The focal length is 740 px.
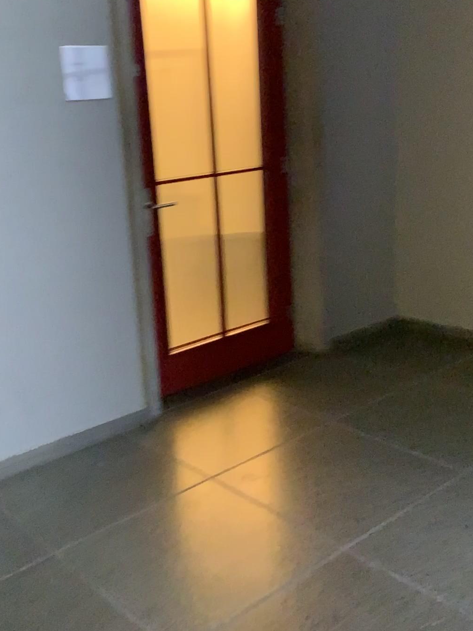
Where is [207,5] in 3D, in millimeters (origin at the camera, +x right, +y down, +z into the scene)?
(-142, -1547, 3624)

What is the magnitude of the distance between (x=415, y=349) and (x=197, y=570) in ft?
7.70

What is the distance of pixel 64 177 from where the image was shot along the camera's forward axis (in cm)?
305

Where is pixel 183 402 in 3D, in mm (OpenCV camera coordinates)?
(-270, 437, 3774)

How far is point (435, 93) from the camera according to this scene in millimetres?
4187

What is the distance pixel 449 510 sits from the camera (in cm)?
267

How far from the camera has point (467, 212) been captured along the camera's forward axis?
4.21 meters

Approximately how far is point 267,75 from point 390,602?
2794mm

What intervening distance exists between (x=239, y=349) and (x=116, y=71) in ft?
5.59

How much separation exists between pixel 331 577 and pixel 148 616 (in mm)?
569

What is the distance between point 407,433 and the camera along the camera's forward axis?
10.8 feet

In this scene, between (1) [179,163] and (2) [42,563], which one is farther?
(1) [179,163]

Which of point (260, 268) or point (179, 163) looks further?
point (260, 268)

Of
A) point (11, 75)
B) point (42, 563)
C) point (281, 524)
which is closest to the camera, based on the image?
point (42, 563)

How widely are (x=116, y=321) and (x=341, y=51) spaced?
6.76 feet

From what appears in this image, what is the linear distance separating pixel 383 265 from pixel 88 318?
2.14 meters

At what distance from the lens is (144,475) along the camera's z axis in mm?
3032

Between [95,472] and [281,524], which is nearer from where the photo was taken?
[281,524]

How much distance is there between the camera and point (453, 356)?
4206mm

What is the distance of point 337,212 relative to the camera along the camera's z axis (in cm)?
429

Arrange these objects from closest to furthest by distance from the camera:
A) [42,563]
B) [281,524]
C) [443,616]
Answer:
1. [443,616]
2. [42,563]
3. [281,524]

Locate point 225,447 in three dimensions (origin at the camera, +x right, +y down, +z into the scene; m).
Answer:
(-0.05, 0.57, 3.25)

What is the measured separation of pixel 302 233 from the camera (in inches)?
164
